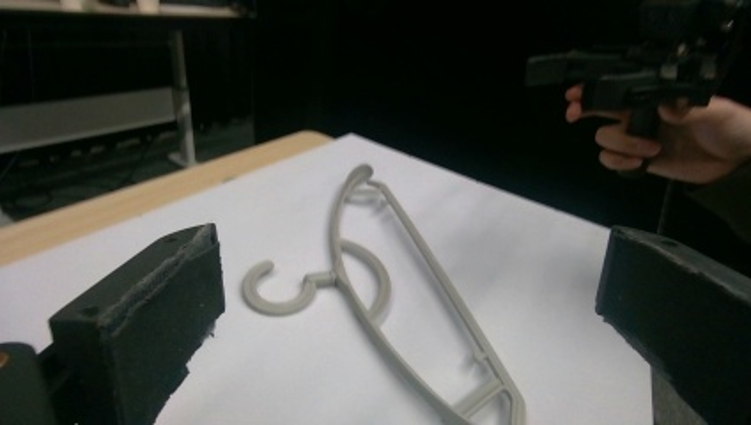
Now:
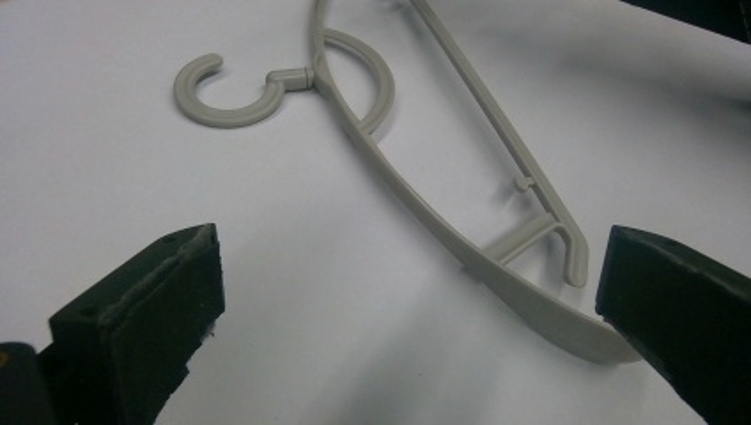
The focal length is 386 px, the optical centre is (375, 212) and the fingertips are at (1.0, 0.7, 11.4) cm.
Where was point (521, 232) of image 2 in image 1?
[479, 393]
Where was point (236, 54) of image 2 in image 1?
[283, 259]
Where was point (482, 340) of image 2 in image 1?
out of view
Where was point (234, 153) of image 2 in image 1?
[283, 335]
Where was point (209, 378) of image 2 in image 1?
out of view
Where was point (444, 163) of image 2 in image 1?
[426, 341]
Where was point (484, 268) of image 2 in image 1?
[454, 421]
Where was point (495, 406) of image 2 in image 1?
out of view
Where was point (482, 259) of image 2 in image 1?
[453, 414]
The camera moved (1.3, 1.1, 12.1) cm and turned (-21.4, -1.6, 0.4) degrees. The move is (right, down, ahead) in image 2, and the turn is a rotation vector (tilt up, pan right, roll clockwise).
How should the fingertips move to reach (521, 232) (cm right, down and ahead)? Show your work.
Match in image 1: (479, 393)
Lens distortion: small
Corrected for the turn = (479, 393) rotated by (21.4, 1.6, -0.4) degrees = (481, 237)
Parallax in x = 481 - 521 = -40 px
Pixels from centre = 481 - 375 = 106 px
Depth = (focal length × move right - pixels from centre × move ahead) / parallax = (386 × 1.3 - 106 × 12.1) / (-40) = (501.8 - 1282.6) / (-40) = -780.8 / (-40) = 19.5 cm
Right of the camera = (x - centre x) × depth / focal length = (521 - 375) × 19.5 / 386 = 7.4 cm
Down from the camera = (y - centre y) × depth / focal length = (232 - 212) × 19.5 / 386 = 1.0 cm
Offset = (right, down, depth) - fingertips = (7.4, 1.0, 19.5) - (1.0, 0.7, 11.4) = (6.4, 0.3, 8.1) cm
Is that point where the fingertips would close? no
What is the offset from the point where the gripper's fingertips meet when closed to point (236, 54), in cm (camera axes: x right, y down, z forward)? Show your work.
Match in image 1: (283, 259)
Lens distortion: small
Corrected for the turn = (283, 259) rotated by (21.4, 1.6, -0.4) degrees = (292, 113)
Parallax in y = 113 - 54 = 59 px
Pixels from centre = 113 - 212 = -99 px
Depth = (focal length × move down - pixels from centre × move ahead) / parallax = (386 × 1.1 - (-99) × 12.1) / 59 = (424.6 - (-1197.9)) / 59 = 1622.5 / 59 = 27.5 cm
Right of the camera ≈ -10.0 cm
Down from the camera ≈ -11.4 cm
Offset = (right, down, depth) - fingertips = (-10.0, -11.4, 27.5) - (1.0, 0.7, 11.4) = (-11.0, -12.1, 16.1) cm
Is that point where the fingertips would close? no
